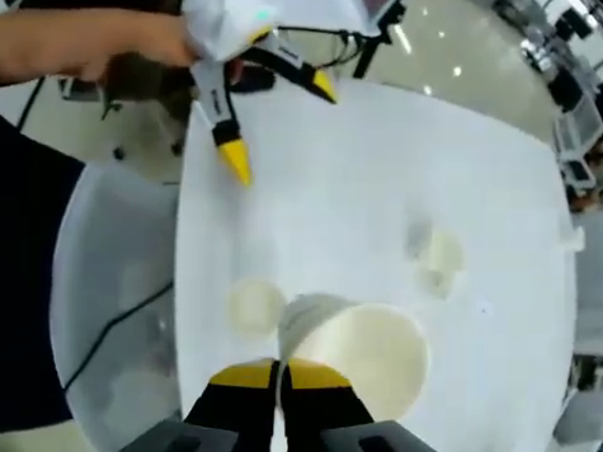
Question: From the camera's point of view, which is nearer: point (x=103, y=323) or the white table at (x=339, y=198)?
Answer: Point (x=103, y=323).

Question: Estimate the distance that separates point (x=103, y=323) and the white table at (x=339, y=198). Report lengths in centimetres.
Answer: 41.3 cm.

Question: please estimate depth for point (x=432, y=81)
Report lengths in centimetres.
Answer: 168.1 cm.

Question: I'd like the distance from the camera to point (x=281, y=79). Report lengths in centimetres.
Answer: 49.5 cm.

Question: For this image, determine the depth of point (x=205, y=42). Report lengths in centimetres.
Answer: 17.7 cm.

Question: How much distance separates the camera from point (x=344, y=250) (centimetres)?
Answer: 43.0 cm.

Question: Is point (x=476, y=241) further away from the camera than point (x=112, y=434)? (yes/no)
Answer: Yes.

